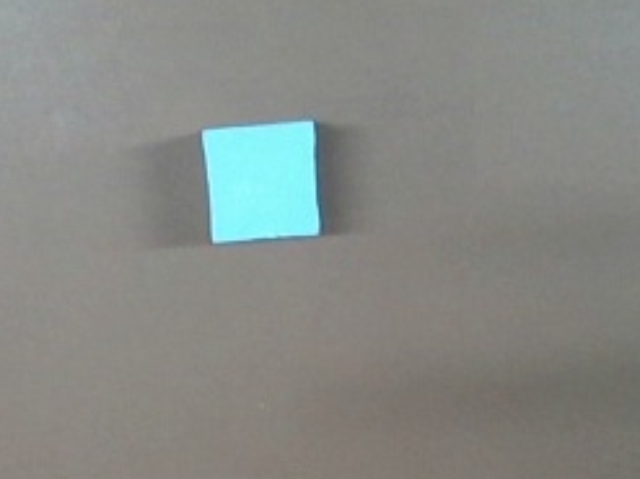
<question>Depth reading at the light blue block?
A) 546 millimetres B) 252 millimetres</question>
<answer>A</answer>
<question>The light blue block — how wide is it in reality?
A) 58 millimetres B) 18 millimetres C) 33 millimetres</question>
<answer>A</answer>
